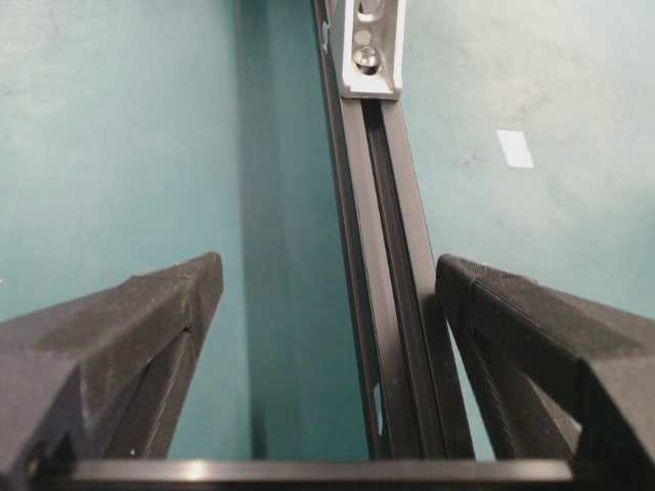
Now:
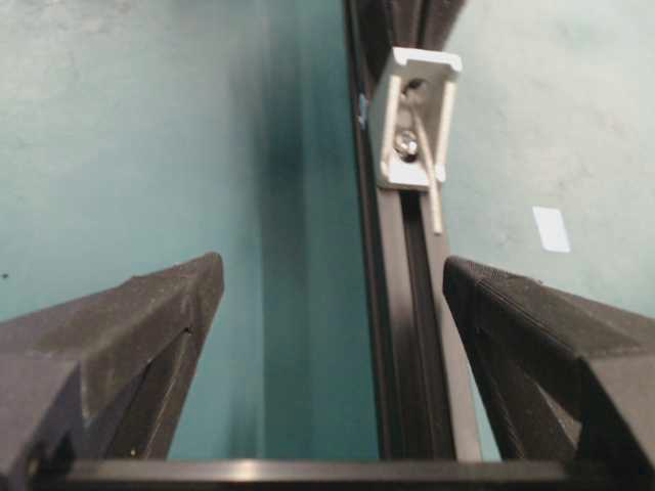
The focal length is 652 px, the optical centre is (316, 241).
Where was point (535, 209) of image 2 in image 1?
[499, 131]
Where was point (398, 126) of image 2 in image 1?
[357, 43]
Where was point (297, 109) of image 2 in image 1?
[267, 52]
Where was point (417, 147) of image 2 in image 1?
[375, 61]
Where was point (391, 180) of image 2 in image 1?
[352, 89]
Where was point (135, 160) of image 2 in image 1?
[116, 100]
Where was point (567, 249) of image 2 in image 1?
[531, 165]
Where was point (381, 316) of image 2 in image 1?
[349, 209]
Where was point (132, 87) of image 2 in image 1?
[110, 38]
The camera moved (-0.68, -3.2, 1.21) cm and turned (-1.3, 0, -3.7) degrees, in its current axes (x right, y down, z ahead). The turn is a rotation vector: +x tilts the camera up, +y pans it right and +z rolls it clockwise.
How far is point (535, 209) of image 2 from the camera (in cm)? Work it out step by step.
Match in image 1: (499, 131)
Lens distortion: small
Corrected for the turn = (499, 131) rotated by (1.3, 0, 3.7) degrees = (507, 128)
Shift in y = 128 − 209 = -81 px
Pixels from centre = 128 − 241 = -113 px
Depth = (focal length × move down − pixels from centre × move ahead) ÷ shift = (652 × (-3.2) − (-113) × 1.21) ÷ (-81) = (-2086.4 − (-136.73)) ÷ (-81) = -1949.67 ÷ (-81) = 24.1 cm
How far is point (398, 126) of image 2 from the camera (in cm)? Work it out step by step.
Match in image 1: (357, 43)
Lens distortion: small
Corrected for the turn = (357, 43) rotated by (1.3, 0, 3.7) degrees = (371, 30)
Shift in y = 30 − 126 = -96 px
Pixels from centre = 30 − 241 = -211 px
Depth = (focal length × move down − pixels from centre × move ahead) ÷ shift = (652 × (-3.2) − (-211) × 1.21) ÷ (-96) = (-2086.4 − (-255.31)) ÷ (-96) = -1831.09 ÷ (-96) = 19.1 cm
